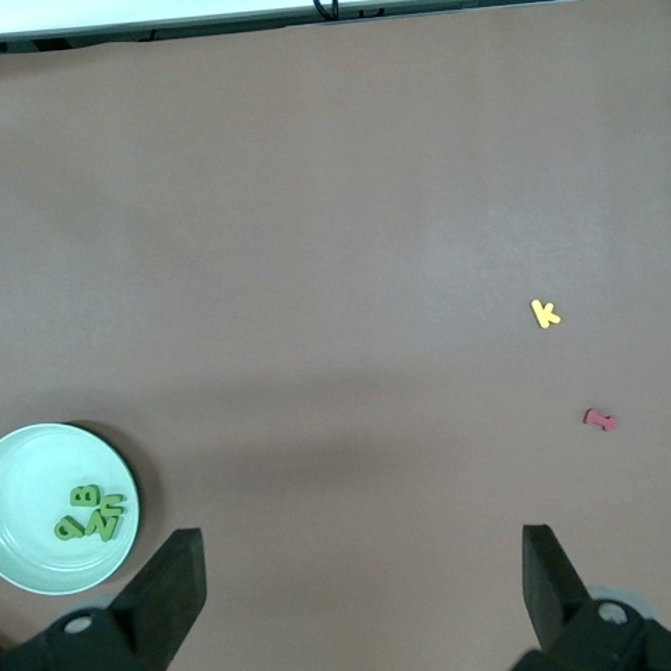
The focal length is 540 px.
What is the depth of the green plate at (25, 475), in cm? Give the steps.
True size ≈ 20.0 cm
Opposite edges: (53, 424), (53, 594)
Apparent size = 594 − 424 = 170 px
Depth = focal length × true size ÷ apparent size = 540 × 20.0 ÷ 170 = 63.5 cm
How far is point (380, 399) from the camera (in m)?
0.621
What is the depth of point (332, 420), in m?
0.624
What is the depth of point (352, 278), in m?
0.616
